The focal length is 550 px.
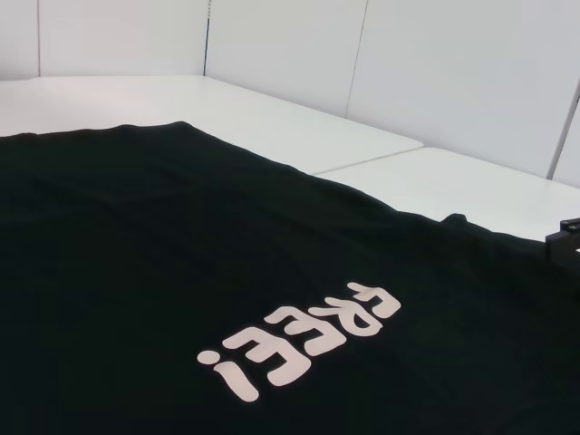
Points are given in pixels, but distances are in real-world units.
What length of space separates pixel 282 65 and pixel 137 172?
0.580 metres

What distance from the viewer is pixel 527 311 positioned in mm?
434

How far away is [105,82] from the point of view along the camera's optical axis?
3.271ft

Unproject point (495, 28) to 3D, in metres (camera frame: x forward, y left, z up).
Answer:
(0.835, -0.317, 0.289)

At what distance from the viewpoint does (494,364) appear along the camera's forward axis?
365 mm

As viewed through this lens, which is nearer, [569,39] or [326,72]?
[569,39]

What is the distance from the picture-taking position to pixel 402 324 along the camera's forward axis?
1.294ft

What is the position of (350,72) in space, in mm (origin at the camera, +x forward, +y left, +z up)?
(1004, -121, 270)

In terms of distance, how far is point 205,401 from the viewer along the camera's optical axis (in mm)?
295

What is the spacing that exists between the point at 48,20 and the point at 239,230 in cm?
65.7

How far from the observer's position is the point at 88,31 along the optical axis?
990mm

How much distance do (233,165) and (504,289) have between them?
345 millimetres

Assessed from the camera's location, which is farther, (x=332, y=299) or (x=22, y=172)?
(x=22, y=172)

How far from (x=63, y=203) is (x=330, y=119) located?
60.9cm

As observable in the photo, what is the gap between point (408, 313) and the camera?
1.344 ft

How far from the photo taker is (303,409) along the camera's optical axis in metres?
0.301

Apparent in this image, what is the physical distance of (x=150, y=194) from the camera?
0.547 m

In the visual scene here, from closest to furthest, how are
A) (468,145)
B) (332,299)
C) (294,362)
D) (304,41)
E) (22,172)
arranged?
(294,362), (332,299), (22,172), (468,145), (304,41)

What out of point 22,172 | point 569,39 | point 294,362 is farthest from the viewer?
point 569,39

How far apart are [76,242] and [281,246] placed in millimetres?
167

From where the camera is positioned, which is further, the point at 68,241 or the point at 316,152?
the point at 316,152

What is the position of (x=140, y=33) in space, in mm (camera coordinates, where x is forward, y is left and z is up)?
(1069, 274, 361)

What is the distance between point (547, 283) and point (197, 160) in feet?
1.309
